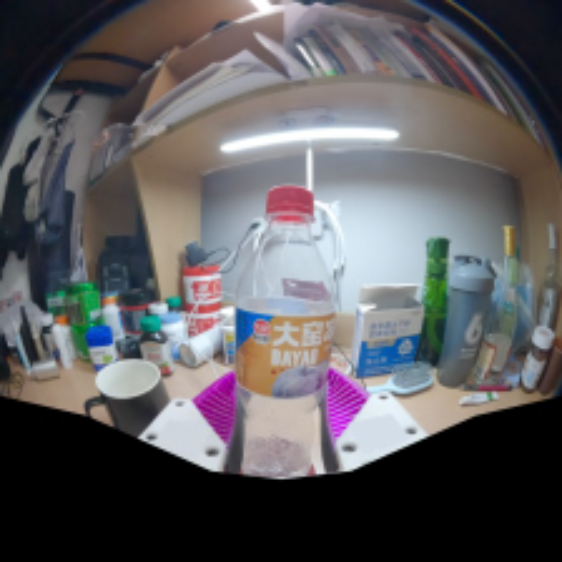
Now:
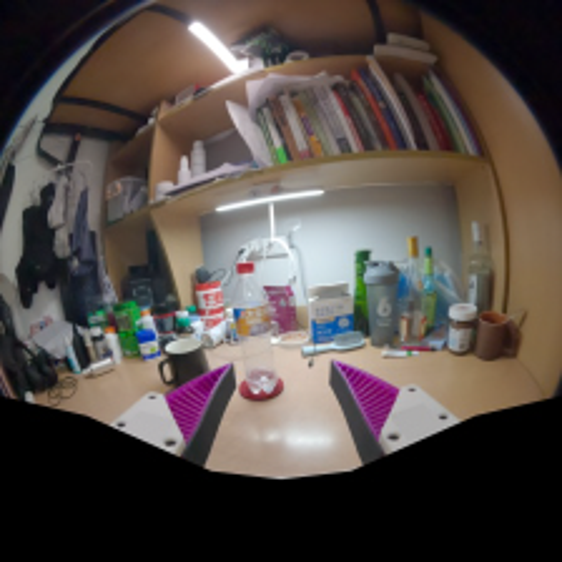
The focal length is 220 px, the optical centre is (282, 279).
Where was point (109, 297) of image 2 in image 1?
[77, 275]
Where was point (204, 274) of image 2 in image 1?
[197, 253]
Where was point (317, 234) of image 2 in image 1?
[362, 213]
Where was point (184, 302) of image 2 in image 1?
[165, 291]
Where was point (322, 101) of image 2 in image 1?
[384, 39]
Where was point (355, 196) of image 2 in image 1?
[414, 170]
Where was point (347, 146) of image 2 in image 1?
[427, 85]
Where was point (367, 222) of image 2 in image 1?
[429, 205]
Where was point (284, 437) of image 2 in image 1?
out of view
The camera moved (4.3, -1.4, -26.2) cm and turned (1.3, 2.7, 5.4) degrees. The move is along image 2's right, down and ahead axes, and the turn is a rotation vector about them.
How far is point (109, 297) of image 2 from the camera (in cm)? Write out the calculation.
Same point in image 1: (77, 275)
Lens distortion: too large to triangulate
Depth by eye ≈ 69.5 cm
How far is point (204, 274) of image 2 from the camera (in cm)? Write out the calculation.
Same point in image 1: (197, 253)
Lens distortion: small
With the camera's turn undone = (197, 253) rotated by (-1.3, -2.7, -5.4) degrees = (183, 266)
Disparity in x = 183 − 204 = -21 px
Pixels from centre = 183 − 282 = -99 px
Depth = (focal length × move right − pixels from centre × move ahead) / disparity = (220 × 4.3 − (-99) × (-26.2)) / (-21) = (946 − 2593.8) / (-21) = -1647.8 / (-21) = 78.5 cm
